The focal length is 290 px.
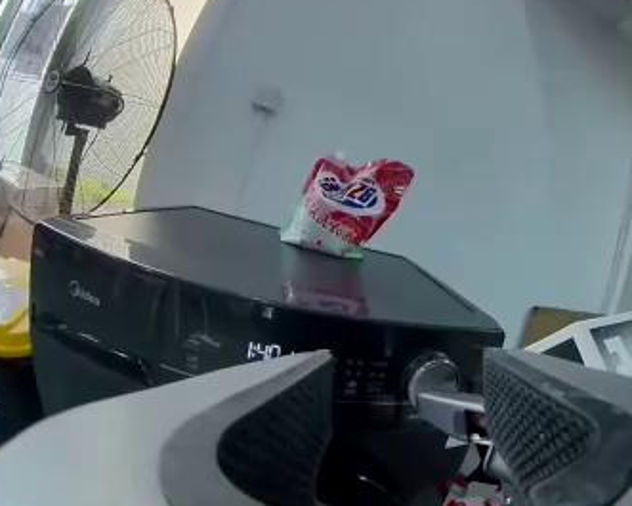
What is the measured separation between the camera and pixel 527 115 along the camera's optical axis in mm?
928

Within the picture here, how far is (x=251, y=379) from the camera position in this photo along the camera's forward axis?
96mm

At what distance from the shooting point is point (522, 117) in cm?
93.2

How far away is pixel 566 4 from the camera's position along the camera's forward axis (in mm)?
781

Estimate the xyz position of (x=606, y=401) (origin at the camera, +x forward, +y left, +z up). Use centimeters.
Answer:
(4.7, -7.2, -4.4)

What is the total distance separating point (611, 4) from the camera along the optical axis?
665 mm

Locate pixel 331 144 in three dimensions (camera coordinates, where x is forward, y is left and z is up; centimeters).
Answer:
(98.8, -4.2, 38.5)

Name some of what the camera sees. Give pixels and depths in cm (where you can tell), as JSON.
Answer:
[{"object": "dial", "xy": [432, 380], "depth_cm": 28.3}, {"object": "standing fan", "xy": [90, 84]}]

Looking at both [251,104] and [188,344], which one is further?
[251,104]

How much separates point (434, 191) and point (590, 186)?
92.2cm

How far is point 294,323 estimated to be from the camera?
0.285m

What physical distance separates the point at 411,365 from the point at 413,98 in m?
0.994

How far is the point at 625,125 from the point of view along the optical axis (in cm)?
90.8

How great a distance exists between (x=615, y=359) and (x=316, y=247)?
50.0cm

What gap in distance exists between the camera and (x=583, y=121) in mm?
916

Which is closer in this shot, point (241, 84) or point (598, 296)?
point (241, 84)

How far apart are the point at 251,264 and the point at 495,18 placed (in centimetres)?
141.3

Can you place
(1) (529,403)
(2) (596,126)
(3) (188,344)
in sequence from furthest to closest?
(2) (596,126) > (3) (188,344) > (1) (529,403)
